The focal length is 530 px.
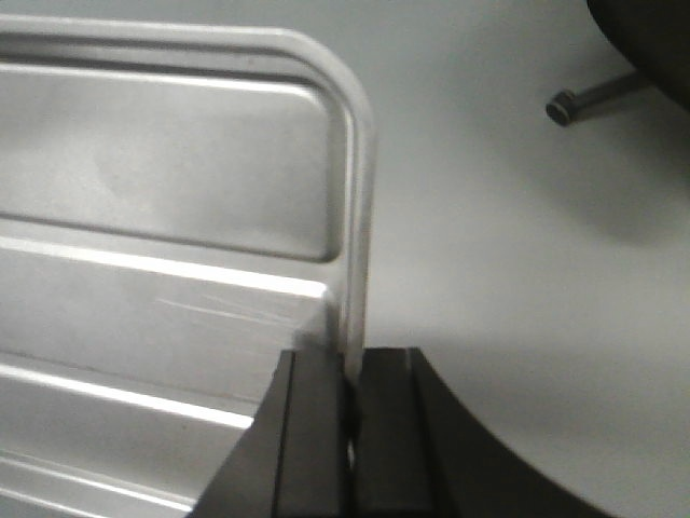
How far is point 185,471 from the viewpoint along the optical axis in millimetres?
173

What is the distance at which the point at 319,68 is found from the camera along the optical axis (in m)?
0.103

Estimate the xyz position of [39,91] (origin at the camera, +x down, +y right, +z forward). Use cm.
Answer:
(-3.4, -7.0, 12.4)

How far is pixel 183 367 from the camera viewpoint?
0.471 feet

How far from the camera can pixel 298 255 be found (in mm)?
125

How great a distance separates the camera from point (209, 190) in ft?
0.397

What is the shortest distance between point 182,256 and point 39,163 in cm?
4.2

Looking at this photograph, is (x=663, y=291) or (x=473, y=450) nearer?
(x=473, y=450)

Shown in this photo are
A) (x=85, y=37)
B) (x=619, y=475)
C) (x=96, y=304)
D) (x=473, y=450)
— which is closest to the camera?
(x=473, y=450)

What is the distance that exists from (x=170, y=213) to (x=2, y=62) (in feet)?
0.162

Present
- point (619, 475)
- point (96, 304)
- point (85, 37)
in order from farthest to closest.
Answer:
point (619, 475) > point (96, 304) > point (85, 37)

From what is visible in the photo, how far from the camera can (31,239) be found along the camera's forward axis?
0.141m

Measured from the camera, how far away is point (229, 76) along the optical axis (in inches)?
4.44

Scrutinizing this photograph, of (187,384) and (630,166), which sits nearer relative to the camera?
(187,384)

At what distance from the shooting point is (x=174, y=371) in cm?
14.5

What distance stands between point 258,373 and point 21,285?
6.9cm

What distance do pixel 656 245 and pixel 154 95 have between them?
47.76 inches

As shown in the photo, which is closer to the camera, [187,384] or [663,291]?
[187,384]

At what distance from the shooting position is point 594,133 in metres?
0.966

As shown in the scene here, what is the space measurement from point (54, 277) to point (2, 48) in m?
0.057

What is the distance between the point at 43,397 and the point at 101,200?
78 millimetres

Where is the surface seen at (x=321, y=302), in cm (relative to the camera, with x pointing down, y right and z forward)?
(1.5, -0.5, 12.7)

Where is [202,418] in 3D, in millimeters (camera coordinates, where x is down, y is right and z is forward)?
(52, -41, 154)
